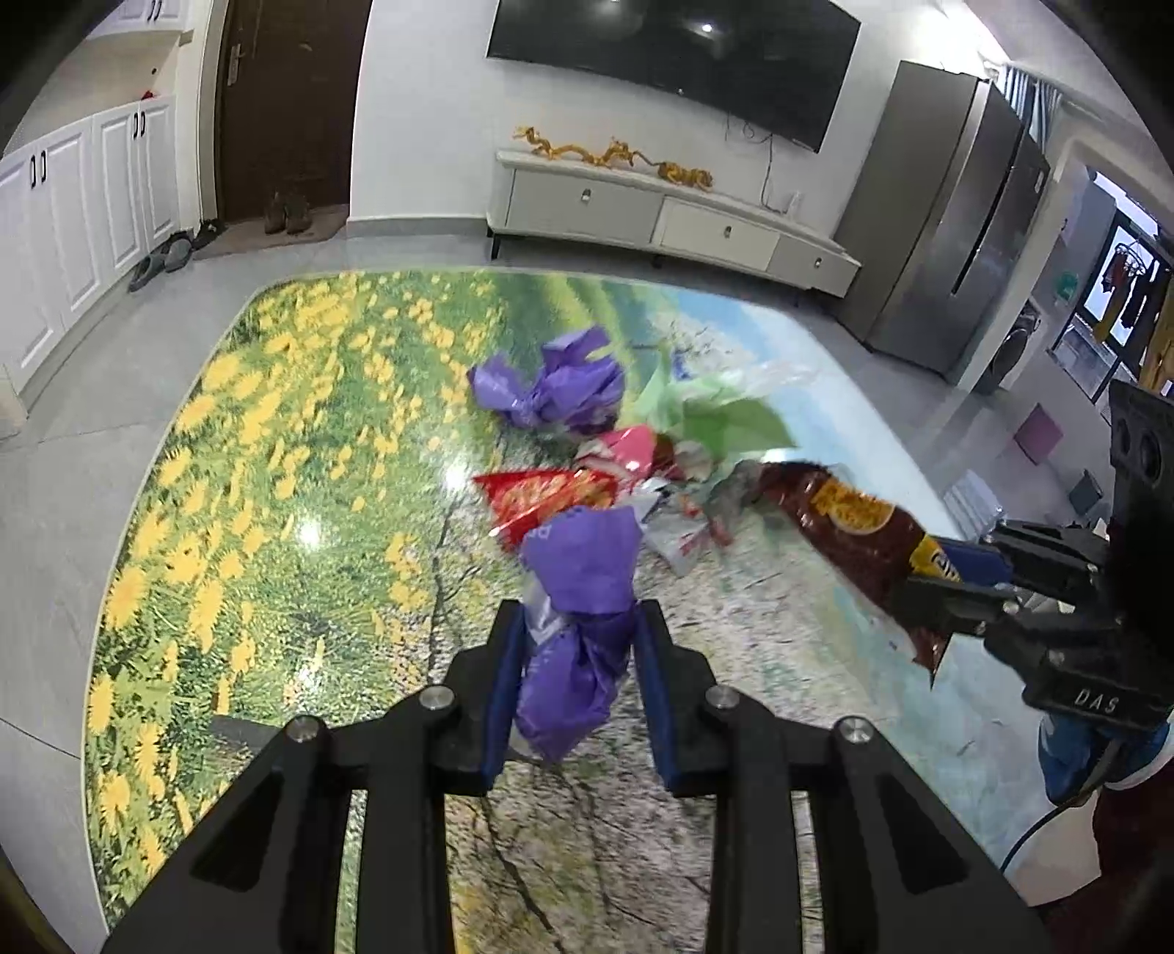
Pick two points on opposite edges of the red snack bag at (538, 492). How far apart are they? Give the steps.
Actual size ≈ 5.0 cm
Opposite edges: (492, 514), (591, 468)
Apparent size = √((591 - 492)² + (514 - 468)²) = 109 px
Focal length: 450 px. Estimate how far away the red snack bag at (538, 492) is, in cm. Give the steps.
Depth = focal length · actual size / apparent size = 450 · 5.0 / 109 = 20.6 cm
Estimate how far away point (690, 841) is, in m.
0.128
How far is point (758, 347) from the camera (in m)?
0.391
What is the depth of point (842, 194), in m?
1.747
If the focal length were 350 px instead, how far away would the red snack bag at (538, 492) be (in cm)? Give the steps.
Depth = focal length · actual size / apparent size = 350 · 5.0 / 109 = 16.1 cm
